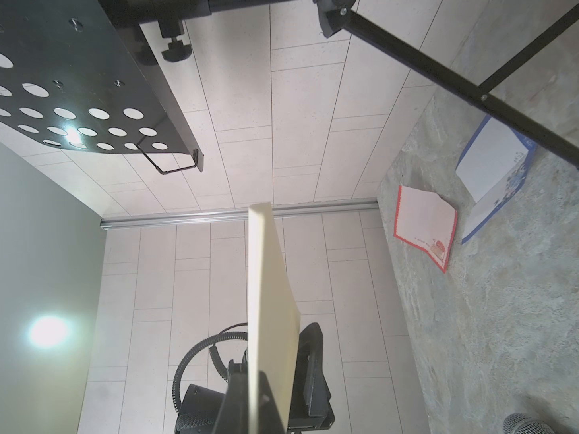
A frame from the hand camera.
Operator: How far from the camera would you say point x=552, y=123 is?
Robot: 0.38 meters
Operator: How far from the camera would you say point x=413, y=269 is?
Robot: 0.71 meters
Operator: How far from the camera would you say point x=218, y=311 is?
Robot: 0.80 meters
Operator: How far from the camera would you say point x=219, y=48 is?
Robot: 0.45 meters
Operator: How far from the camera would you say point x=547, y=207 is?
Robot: 0.39 meters
